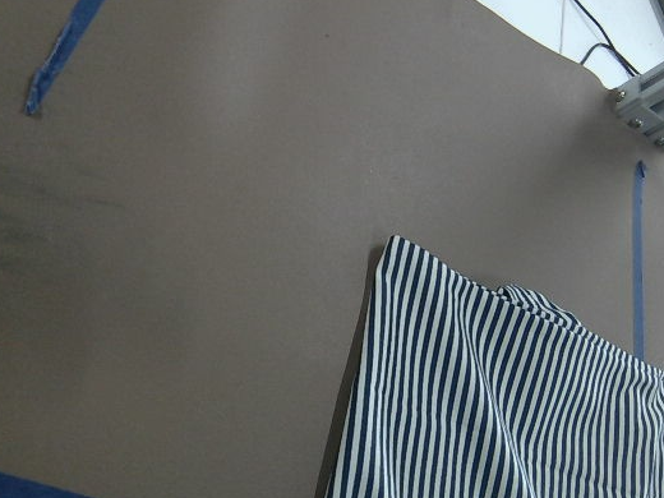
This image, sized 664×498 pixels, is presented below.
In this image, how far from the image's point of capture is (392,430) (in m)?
0.297

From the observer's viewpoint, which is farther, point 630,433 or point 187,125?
point 630,433

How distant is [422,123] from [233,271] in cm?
17.0

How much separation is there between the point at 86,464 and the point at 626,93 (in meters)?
0.468

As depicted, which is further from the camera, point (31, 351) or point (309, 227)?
point (309, 227)

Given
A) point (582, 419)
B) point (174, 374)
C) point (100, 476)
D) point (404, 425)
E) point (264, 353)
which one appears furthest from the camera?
point (582, 419)

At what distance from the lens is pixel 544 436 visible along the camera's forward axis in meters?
0.343

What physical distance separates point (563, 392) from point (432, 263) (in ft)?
0.378

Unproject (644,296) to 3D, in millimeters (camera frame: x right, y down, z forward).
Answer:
(226, 35, 430)

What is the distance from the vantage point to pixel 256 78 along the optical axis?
332 millimetres

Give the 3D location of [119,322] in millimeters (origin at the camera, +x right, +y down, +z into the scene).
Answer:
(-91, 31, 254)

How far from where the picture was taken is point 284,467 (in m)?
0.266

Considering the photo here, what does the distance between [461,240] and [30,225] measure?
236 millimetres

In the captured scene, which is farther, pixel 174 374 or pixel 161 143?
pixel 161 143

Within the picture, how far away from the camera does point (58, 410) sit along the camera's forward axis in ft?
0.762

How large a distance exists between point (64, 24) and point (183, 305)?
150 mm

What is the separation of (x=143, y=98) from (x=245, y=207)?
7.3 cm

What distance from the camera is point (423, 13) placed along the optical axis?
0.420 metres

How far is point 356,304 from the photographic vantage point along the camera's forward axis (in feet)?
1.029

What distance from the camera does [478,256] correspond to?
0.367 meters

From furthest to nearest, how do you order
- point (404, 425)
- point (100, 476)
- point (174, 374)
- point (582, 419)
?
point (582, 419) > point (404, 425) > point (174, 374) > point (100, 476)

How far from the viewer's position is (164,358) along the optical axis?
258 millimetres

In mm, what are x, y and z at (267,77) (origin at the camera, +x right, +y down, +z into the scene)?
(-36, -97, 336)
